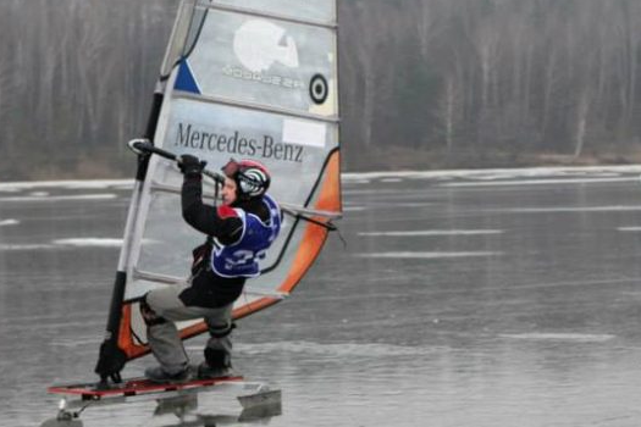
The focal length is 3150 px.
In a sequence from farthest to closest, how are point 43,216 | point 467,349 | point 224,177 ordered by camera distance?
1. point 43,216
2. point 467,349
3. point 224,177

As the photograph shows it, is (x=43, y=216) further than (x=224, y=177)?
Yes

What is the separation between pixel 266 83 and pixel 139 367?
11.2ft

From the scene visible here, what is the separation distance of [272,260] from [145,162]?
2284 millimetres

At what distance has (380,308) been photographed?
30142 mm

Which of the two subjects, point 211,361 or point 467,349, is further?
point 467,349

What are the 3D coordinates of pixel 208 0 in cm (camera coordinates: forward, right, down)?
(2039, -73, -138)

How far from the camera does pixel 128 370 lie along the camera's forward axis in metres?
23.4

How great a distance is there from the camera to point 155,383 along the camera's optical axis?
18833 millimetres

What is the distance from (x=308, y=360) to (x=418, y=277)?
12.9 meters

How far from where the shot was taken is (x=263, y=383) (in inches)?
763

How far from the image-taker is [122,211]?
7177 centimetres

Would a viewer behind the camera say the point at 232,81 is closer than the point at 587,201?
Yes

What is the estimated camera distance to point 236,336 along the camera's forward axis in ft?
88.7

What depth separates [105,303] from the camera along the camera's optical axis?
3149 cm

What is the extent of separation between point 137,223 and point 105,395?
2009 millimetres

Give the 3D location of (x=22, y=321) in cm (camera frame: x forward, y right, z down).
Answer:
(2883, -273, 99)

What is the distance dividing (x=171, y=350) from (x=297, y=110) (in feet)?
9.51

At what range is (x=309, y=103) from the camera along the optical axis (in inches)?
843

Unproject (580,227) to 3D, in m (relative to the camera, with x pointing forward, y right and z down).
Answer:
(53.04, 4.39, 0.24)

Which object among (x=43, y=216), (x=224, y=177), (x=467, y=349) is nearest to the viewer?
(x=224, y=177)

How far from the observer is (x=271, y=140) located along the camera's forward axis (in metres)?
21.0

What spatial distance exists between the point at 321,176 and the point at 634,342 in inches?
164
